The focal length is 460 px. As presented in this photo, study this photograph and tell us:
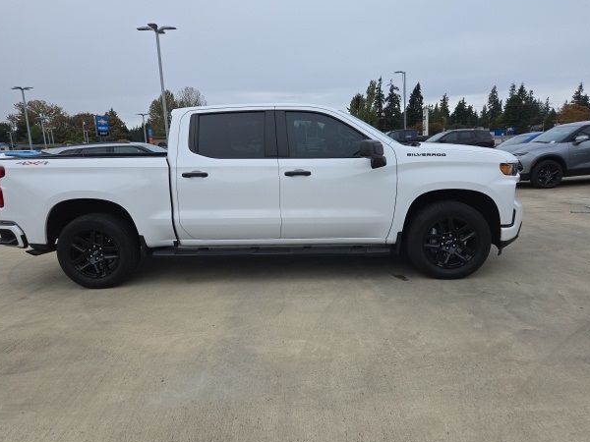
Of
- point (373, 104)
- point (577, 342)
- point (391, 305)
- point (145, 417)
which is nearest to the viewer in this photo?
point (145, 417)

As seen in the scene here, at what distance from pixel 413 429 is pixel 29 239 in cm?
431

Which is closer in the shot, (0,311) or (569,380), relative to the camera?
(569,380)

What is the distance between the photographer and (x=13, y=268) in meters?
6.21

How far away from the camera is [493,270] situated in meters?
5.27

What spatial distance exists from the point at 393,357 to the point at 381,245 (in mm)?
1782

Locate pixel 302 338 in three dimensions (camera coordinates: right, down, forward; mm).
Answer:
(60, 946, 3726)

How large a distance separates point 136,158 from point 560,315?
14.1ft

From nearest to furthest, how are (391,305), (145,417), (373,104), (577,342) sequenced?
(145,417) < (577,342) < (391,305) < (373,104)

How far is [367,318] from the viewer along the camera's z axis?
13.3ft

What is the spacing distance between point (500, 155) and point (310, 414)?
11.4 ft

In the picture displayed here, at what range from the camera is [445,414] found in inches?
107

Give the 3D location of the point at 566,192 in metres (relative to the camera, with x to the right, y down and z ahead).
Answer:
(6.67, -0.71, 11.25)

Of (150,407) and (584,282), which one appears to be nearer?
(150,407)

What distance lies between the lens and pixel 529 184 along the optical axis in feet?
42.7

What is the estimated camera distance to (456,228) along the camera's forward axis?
16.1 ft

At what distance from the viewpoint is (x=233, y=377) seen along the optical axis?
3.19 meters

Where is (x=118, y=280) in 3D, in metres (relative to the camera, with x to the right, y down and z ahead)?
(-1.92, 0.65, 5.08)

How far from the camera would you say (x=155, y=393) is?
3.03 m

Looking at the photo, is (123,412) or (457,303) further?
(457,303)

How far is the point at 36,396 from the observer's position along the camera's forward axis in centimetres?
307

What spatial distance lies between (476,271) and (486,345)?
1.82 meters

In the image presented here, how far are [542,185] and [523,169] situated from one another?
25.9 inches
